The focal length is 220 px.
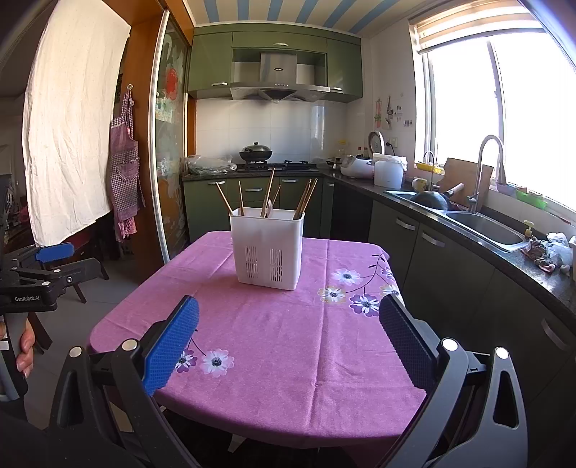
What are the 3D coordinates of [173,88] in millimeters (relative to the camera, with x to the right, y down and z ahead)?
(-925, -1224, 1341)

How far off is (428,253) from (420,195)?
0.407 metres

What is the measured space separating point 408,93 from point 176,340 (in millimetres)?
2008

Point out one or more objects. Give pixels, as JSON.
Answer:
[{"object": "sink", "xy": [482, 225]}]

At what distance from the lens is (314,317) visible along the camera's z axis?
1.260 ft

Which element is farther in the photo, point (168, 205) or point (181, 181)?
point (181, 181)

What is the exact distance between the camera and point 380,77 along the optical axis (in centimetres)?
158.6

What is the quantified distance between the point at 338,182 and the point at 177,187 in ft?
4.389

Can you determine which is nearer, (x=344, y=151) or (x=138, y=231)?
(x=138, y=231)

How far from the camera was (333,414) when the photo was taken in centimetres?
20.6

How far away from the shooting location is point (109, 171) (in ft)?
3.415

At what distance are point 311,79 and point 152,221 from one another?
85.90 inches

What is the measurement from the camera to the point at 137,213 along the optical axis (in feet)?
4.289

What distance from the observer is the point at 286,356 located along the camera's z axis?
0.301 m

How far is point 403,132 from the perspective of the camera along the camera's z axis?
1.494 m

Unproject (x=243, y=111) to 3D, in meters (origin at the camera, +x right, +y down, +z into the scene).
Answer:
(-0.460, -1.366, 2.099)

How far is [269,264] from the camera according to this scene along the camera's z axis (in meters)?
0.443

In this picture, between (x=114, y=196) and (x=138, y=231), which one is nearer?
(x=114, y=196)
